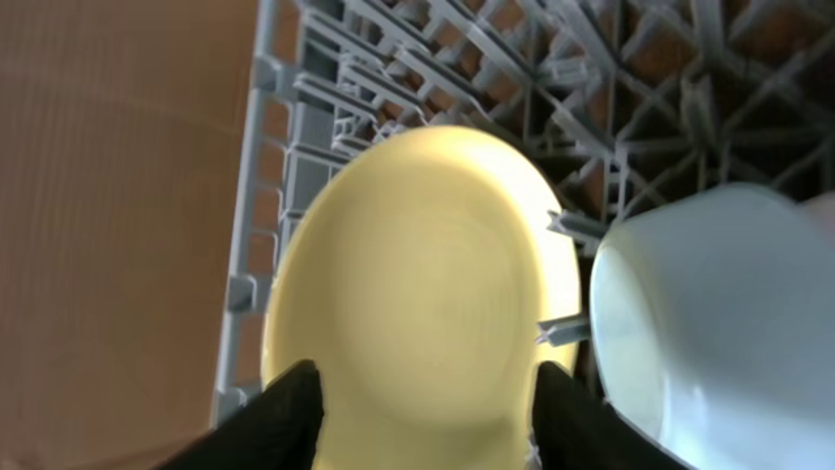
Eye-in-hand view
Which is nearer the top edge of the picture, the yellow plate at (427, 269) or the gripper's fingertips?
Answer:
the yellow plate at (427, 269)
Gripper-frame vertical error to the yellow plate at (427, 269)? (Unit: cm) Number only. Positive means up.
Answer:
-3.5
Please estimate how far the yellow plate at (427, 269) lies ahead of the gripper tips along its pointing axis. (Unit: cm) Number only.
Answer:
11.0
